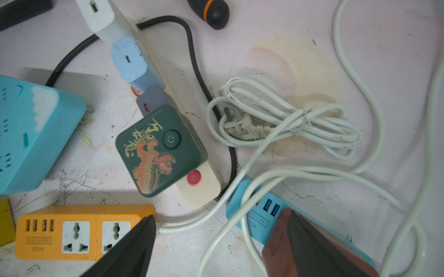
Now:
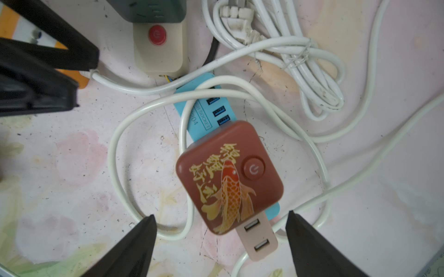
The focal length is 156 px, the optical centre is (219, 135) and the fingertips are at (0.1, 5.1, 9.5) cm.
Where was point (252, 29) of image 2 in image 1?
[255, 126]
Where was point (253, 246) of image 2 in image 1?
out of view
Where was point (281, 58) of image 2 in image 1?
[289, 130]
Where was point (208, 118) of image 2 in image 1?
[262, 217]
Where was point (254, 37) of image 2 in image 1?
[260, 131]
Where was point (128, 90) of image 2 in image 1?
[189, 227]
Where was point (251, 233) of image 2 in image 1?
out of view
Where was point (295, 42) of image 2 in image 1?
[295, 117]
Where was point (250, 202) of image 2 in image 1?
out of view
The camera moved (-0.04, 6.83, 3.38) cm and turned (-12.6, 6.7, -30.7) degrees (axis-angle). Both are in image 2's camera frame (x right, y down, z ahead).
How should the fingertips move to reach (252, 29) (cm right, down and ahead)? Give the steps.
Match in image 1: (255, 126)
Lens distortion: small
Corrected for the turn = (255, 126) rotated by (12.6, -6.7, 30.7) degrees = (246, 108)
Parallax in y = 108 - 29 = 79 px
Pixels from centre = 108 - 135 = -27 px
Depth = (focal length * move down - pixels from centre * move ahead) / parallax = (156 * 6.83 - (-27) * 3.38) / 79 = (1065.48 - (-91.26)) / 79 = 1156.74 / 79 = 14.6 cm
Right of the camera ~ 3.1 cm
Down from the camera ~ -9.2 cm
Offset = (right, down, depth) - fingertips = (3.1, -9.2, 14.6) - (0.1, 5.1, 9.5) = (3.0, -14.3, 5.1) cm
Between the fingers? no
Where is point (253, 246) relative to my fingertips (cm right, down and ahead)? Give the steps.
Match in image 1: out of view, so can't triangulate
Depth ~ 12.1 cm
Right of the camera ~ 2.6 cm
Down from the camera ~ 8.1 cm
Offset = (right, down, depth) - fingertips = (2.6, 8.1, 12.1) - (0.1, 5.1, 9.5) = (2.5, 3.0, 2.6) cm
Between the fingers? no
